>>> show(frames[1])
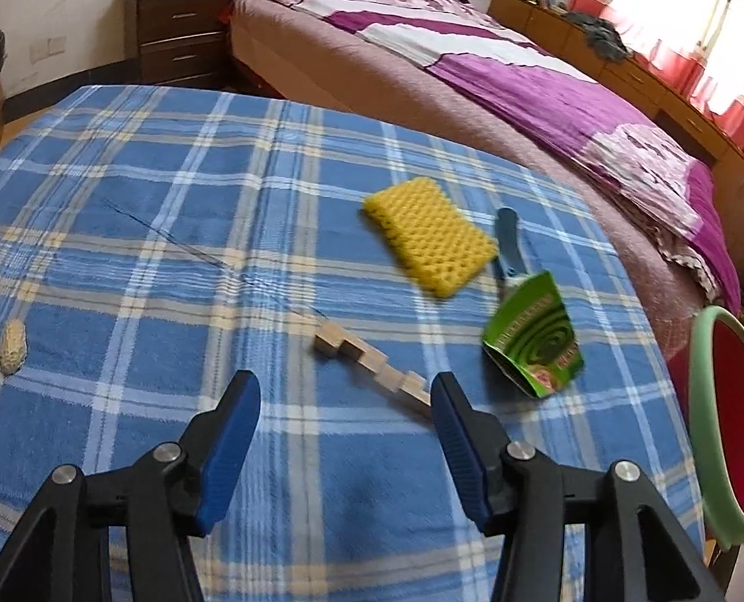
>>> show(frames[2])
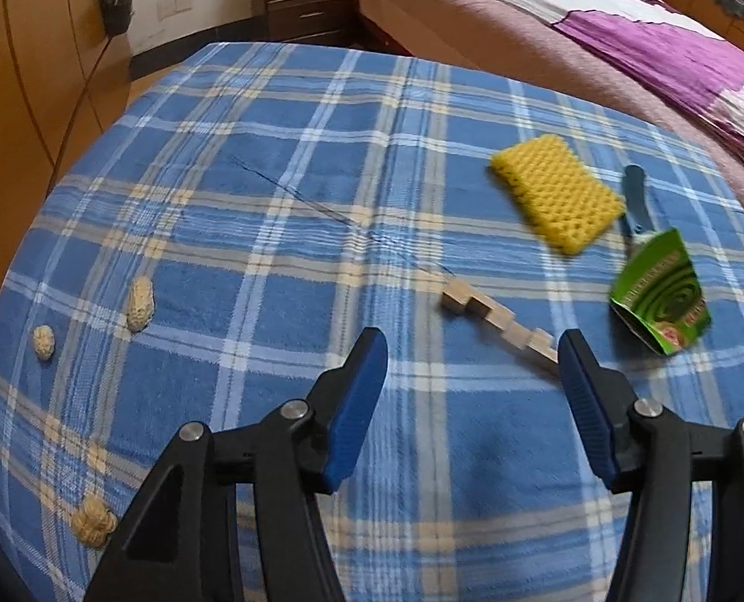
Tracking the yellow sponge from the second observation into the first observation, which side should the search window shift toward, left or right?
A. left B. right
A
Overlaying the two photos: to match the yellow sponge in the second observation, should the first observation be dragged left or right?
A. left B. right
B
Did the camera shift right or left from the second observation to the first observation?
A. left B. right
B
